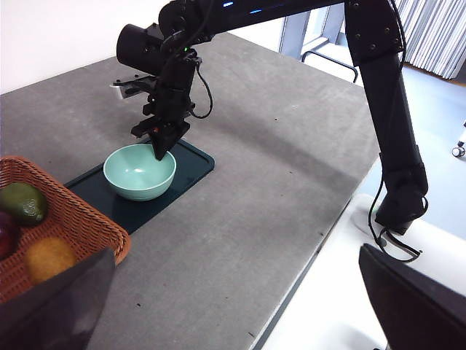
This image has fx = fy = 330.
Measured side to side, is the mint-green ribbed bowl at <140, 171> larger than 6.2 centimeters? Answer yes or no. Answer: yes
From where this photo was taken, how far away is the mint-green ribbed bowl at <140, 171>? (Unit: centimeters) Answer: about 62.7 centimeters
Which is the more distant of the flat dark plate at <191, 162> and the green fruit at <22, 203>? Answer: the flat dark plate
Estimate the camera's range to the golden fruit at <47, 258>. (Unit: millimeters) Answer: about 429 millimeters
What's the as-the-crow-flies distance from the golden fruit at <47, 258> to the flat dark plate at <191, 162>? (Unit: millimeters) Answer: about 322 millimeters
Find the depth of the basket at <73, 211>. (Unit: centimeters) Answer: about 49.7 centimeters
